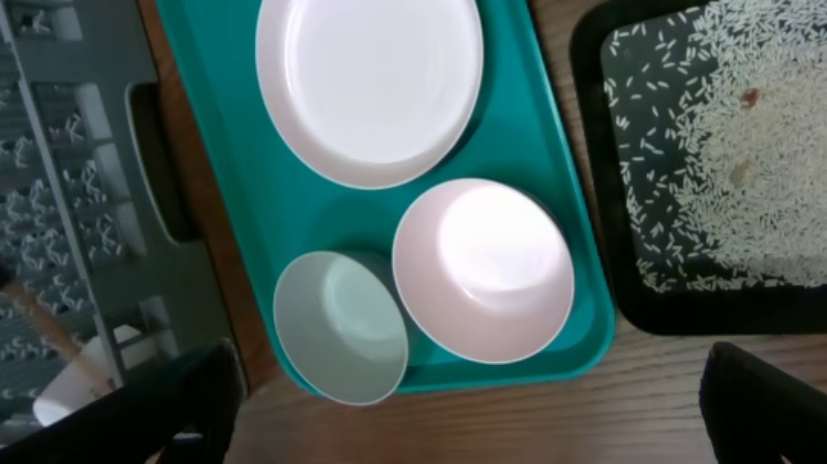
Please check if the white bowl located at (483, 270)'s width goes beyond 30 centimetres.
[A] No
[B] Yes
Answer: A
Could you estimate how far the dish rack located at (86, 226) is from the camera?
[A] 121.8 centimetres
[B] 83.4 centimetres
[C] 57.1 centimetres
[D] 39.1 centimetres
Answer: D
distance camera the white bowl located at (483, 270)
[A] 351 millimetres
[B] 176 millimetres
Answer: A
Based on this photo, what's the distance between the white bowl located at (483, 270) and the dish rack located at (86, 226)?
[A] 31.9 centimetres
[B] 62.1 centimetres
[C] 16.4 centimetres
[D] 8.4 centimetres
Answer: A
